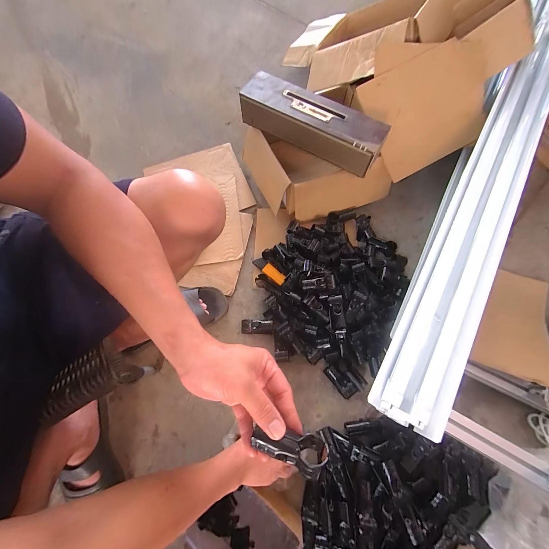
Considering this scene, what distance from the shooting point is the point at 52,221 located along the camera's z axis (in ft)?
0.93

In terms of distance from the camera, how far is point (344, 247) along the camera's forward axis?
0.71m

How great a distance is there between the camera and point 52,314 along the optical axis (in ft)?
1.22

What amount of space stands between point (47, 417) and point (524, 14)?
1.40 m

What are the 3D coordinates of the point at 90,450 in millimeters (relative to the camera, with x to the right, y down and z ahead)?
(-375, 357, 521)

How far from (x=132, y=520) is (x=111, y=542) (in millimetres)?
24

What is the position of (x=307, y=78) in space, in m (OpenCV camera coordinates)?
(0.123, -0.727, 0.948)

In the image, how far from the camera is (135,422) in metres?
0.60

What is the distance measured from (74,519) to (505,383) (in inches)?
32.42

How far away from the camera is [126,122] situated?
95.7cm

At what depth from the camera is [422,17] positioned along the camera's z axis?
0.95m

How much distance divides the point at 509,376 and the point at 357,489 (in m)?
0.43

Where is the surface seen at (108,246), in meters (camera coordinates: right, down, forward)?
(-0.183, -0.031, 0.282)

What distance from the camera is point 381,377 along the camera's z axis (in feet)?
1.54

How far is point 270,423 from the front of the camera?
0.27 metres

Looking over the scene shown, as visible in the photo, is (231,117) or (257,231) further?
(231,117)

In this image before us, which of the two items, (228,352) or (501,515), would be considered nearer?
(228,352)

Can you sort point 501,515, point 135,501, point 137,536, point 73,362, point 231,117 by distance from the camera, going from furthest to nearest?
point 231,117
point 501,515
point 73,362
point 135,501
point 137,536

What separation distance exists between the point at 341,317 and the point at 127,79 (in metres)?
1.25

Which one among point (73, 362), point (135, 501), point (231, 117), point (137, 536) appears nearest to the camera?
point (137, 536)

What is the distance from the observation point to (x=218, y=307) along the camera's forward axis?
672mm

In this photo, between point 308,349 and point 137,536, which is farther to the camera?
point 308,349

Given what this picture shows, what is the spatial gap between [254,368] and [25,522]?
9.86 inches
